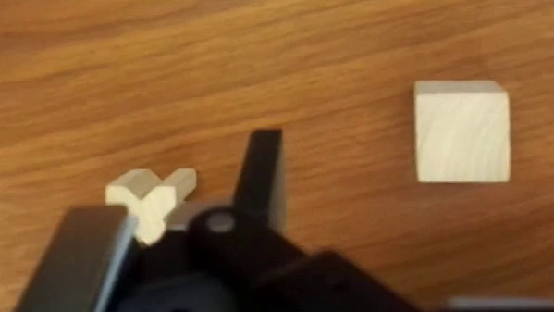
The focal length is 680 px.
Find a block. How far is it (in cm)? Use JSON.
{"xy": [461, 108], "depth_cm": 21.0}
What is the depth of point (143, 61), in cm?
24.5
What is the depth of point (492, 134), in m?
0.210
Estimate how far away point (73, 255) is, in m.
0.102
